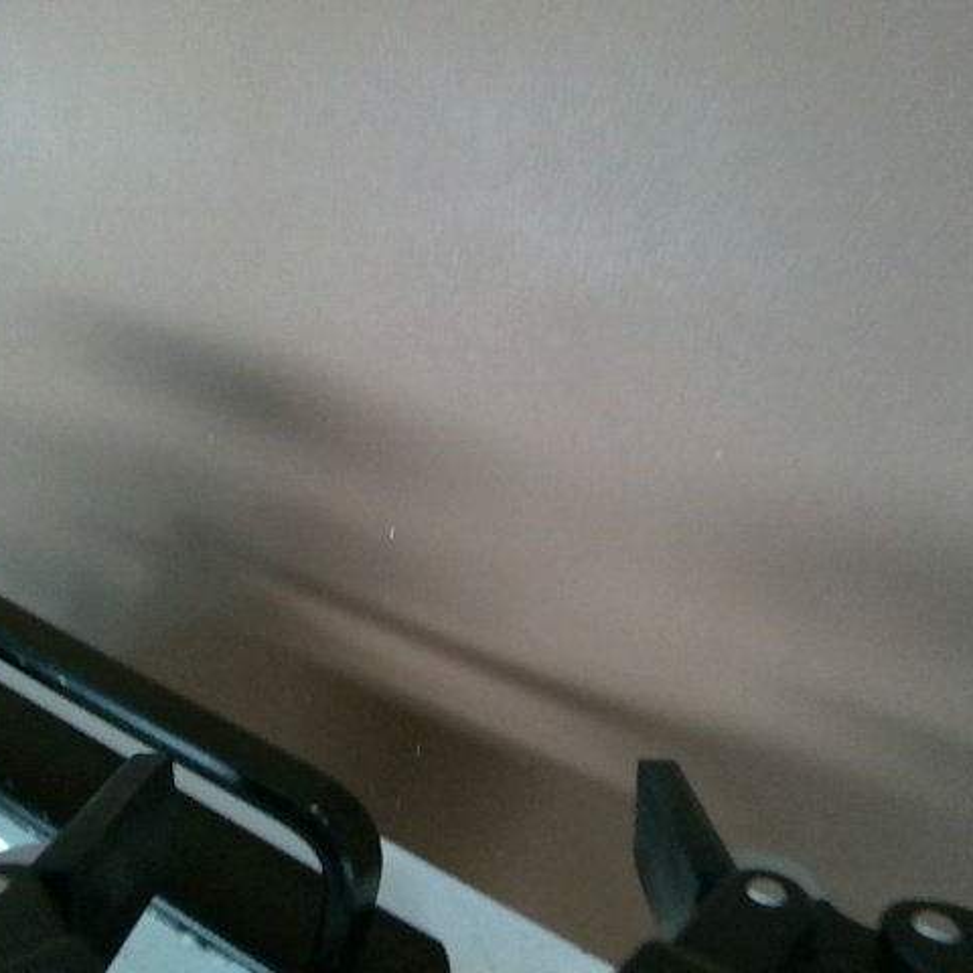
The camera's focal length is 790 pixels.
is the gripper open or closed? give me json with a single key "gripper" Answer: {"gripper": "open"}
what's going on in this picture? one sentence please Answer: a close view of a smooth, greyish-brown surface with blurry dark streaks across it, with black gripper parts and a curved black bar along the bottom.
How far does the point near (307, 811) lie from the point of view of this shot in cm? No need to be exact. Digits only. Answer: 18
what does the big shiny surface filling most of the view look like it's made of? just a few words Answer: looks like smooth, brushed metal
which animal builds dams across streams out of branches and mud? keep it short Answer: a beaver
